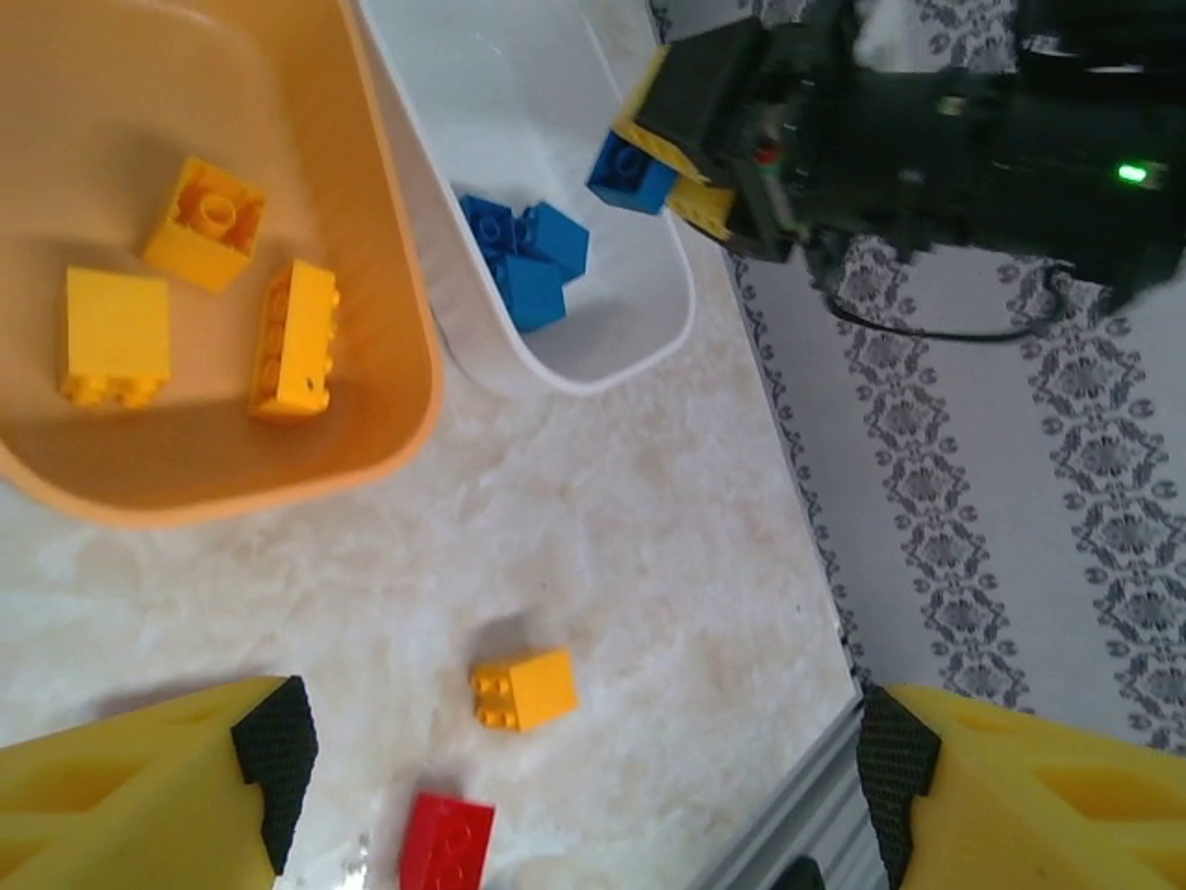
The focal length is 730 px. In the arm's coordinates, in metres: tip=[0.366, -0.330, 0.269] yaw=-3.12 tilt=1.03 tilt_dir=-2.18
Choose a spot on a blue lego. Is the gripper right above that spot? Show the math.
Blue lego: at (627, 177)
Where the gripper would land: (109, 692)
Offset right in the picture ≈ 0.129 m
Offset up in the picture ≈ 0.216 m
Picture right, in the arm's axes = (cos(yaw), sin(yaw)) = (cos(-3.12), sin(-3.12)) = (-1.000, -0.022)
Picture up, in the arm's axes = (-sin(yaw), cos(yaw)) = (0.022, -1.000)
Move = offset right × picture right + offset up × picture up = 0.129 × (-1.000, -0.022) + 0.216 × (0.022, -1.000) = (-0.124, -0.219) m
New position = tip + move = (0.366, -0.330) + (-0.124, -0.219) = (0.242, -0.549) m
Distance to move = √((-0.124)² + (-0.219)²) = 0.252 m
Lined up (within 0.02 m)? 0.252 ≥ 0.02, so no
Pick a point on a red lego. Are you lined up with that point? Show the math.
Red lego: at (447, 839)
Where the gripper would land: (109, 692)
Offset right in the picture ≈ 0.137 m
Offset up in the picture ≈ -0.061 m
Picture right, in the arm's axes = (cos(yaw), sin(yaw)) = (cos(-3.12), sin(-3.12)) = (-1.000, -0.022)
Picture up, in the arm's axes = (-sin(yaw), cos(yaw)) = (0.022, -1.000)
Move = offset right × picture right + offset up × picture up = 0.137 × (-1.000, -0.022) + (-0.061) × (0.022, -1.000) = (-0.138, 0.058) m
New position = tip + move = (0.366, -0.330) + (-0.138, 0.058) = (0.228, -0.272) m
Distance to move = √((-0.138)² + 0.058²) = 0.150 m
Lined up (within 0.02 m)? 0.150 ≥ 0.02, so no
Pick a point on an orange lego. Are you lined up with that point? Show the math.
Orange lego: at (525, 694)
Where the gripper would land: (109, 692)
Offset right in the picture ≈ 0.169 m
Offset up in the picture ≈ 0.000 m
Picture right, in the arm's axes = (cos(yaw), sin(yaw)) = (cos(-3.12), sin(-3.12)) = (-1.000, -0.022)
Picture up, in the arm's axes = (-sin(yaw), cos(yaw)) = (0.022, -1.000)
Move = offset right × picture right + offset up × picture up = 0.169 × (-1.000, -0.022) + 0.000 × (0.022, -1.000) = (-0.169, -0.004) m
New position = tip + move = (0.366, -0.330) + (-0.169, -0.004) = (0.197, -0.334) m
Distance to move = √((-0.169)² + (-0.004)²) = 0.169 m
Lined up (within 0.02 m)? 0.169 ≥ 0.02, so no
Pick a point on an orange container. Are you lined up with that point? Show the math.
Orange container: at (117, 88)
Where the gripper would land: (109, 692)
Offset right in the picture ≈ -0.043 m
Offset up in the picture ≈ 0.241 m
Picture right, in the arm's axes = (cos(yaw), sin(yaw)) = (cos(-3.12), sin(-3.12)) = (-1.000, -0.022)
Picture up, in the arm's axes = (-sin(yaw), cos(yaw)) = (0.022, -1.000)
Move = offset right × picture right + offset up × picture up = -0.043 × (-1.000, -0.022) + 0.241 × (0.022, -1.000) = (0.048, -0.240) m
New position = tip + move = (0.366, -0.330) + (0.048, -0.240) = (0.414, -0.570) m
Distance to move = √(0.048² + (-0.240)²) = 0.245 m
Lined up (within 0.02 m)? 0.245 ≥ 0.02, so no
